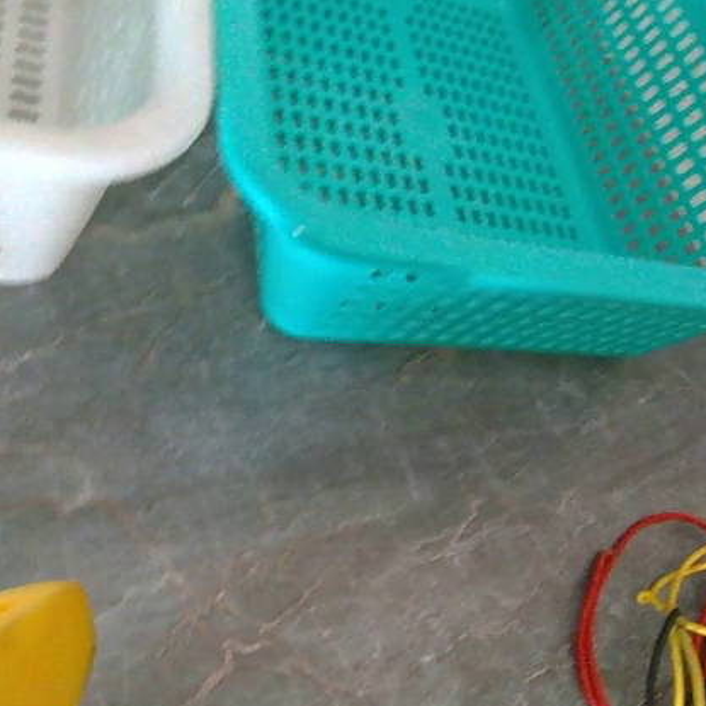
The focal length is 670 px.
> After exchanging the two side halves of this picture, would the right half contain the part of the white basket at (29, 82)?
Yes
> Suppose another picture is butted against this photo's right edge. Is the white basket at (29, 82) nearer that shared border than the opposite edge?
No
